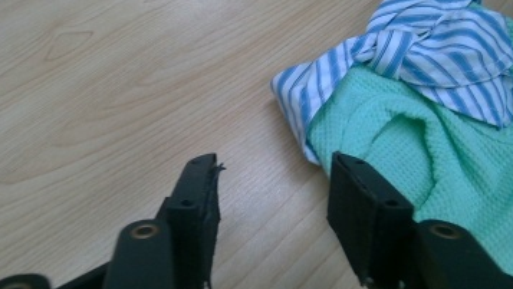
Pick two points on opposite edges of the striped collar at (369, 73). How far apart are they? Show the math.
Physical size ≈ 12.2 cm
Opposite edges: (274, 92), (511, 45)
Apparent size = √((511 - 274)² + (92 - 45)²) = 242 px
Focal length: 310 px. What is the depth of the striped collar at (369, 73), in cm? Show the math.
Distance from the camera = focal length × physical size / apparent size = 310 × 12.2 / 242 = 15.6 cm
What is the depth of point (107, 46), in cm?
18.2
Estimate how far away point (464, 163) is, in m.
0.15
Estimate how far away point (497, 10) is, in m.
0.20
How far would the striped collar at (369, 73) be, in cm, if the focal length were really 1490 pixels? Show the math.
Distance from the camera = focal length × physical size / apparent size = 1490 × 12.2 / 242 = 75.1 cm
